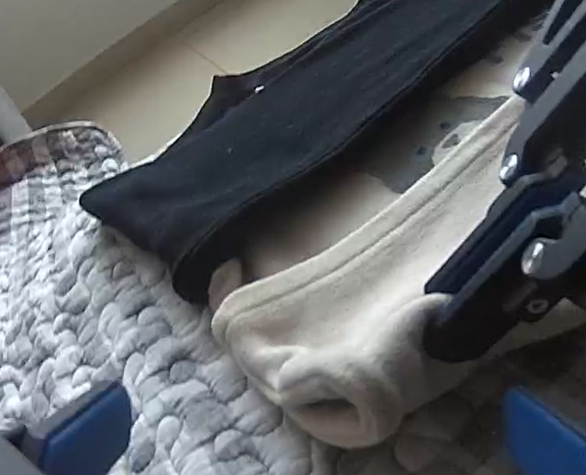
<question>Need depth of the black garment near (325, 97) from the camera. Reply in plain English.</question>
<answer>The camera sees the black garment near (325, 97) at a depth of 36.3 centimetres.</answer>
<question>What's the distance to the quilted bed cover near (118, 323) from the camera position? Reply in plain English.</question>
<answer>The quilted bed cover near (118, 323) is at a depth of 31.4 centimetres.</answer>
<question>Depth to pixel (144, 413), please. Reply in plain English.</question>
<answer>From the viewpoint of this photo, pixel (144, 413) is 26.0 centimetres away.</answer>
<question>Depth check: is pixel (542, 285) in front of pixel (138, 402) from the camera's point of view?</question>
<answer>yep</answer>
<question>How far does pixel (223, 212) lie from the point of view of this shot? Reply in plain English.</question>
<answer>Relative to the camera, pixel (223, 212) sits at a depth of 29.3 centimetres.</answer>
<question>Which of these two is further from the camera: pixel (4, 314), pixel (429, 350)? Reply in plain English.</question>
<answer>Between pixel (4, 314) and pixel (429, 350), the one lying at greater depth is pixel (4, 314).</answer>
